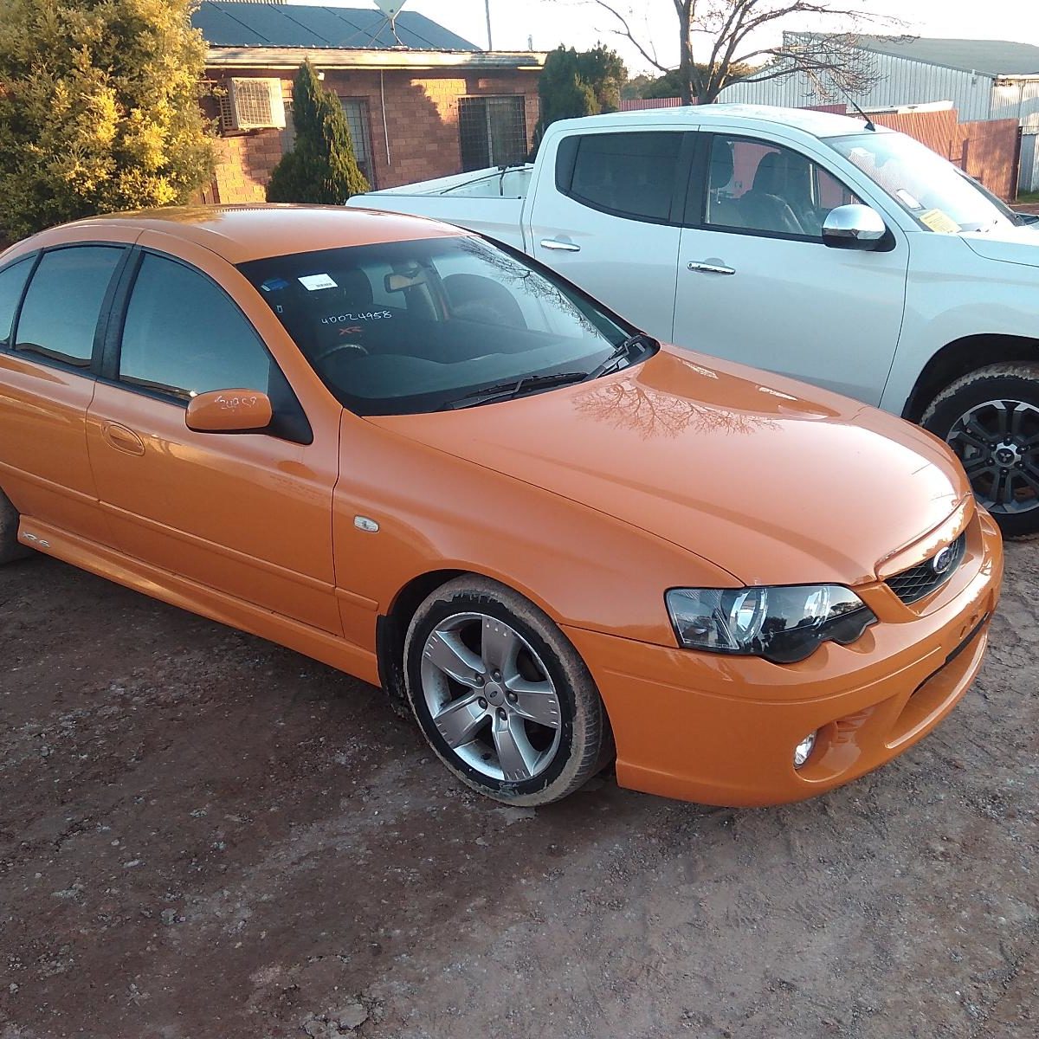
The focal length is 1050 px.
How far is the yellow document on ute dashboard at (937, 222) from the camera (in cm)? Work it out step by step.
Edge pixels: (925, 211), (955, 233)
True size ≈ 18.1 cm
Size in pixels = √((955 − 925)² + (233 − 211)²) = 37 px
Depth = focal length × true size / size in pixels = 1050 × 18.1 / 37 = 513.6 cm
